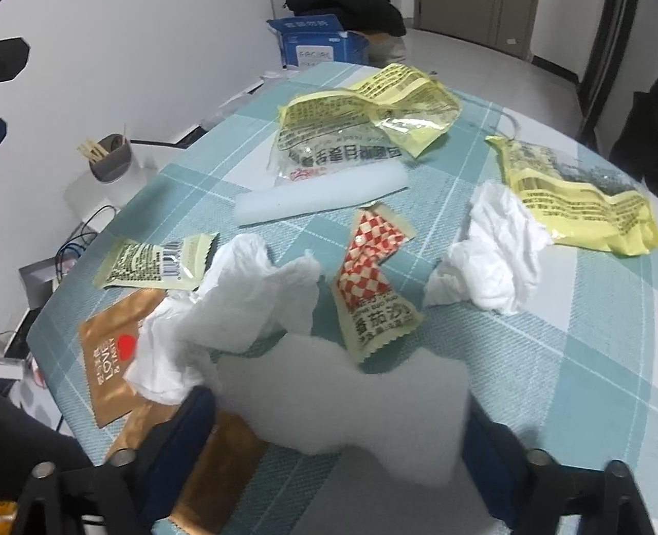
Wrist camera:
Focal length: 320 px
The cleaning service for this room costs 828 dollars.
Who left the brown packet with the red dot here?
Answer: Can't tell from the photo.
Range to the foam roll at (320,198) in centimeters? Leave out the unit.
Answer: 16.9
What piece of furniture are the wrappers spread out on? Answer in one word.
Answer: Table
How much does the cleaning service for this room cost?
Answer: The cleaning service costs 828 dollars.
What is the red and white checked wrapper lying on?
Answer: It is lying on the checked tablecloth.
